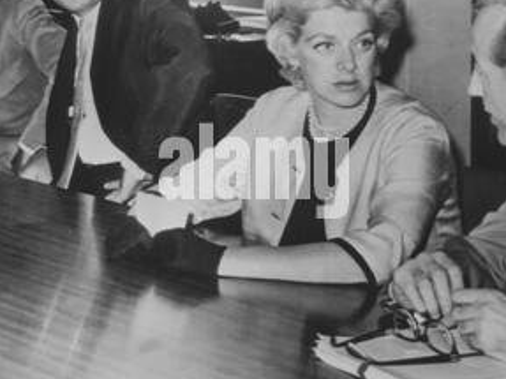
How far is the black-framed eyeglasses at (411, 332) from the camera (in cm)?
173.9
